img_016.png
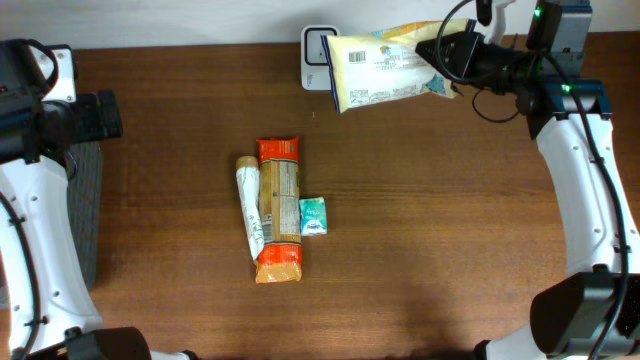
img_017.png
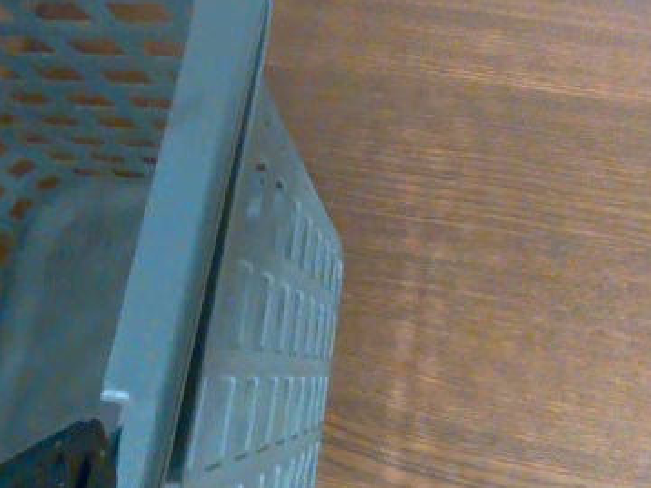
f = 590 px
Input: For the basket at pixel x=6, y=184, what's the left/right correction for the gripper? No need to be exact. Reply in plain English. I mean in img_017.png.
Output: Probably 0.26 meters left.
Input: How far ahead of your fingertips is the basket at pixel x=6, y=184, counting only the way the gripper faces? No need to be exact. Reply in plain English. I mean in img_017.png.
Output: That'd be 0.28 meters.
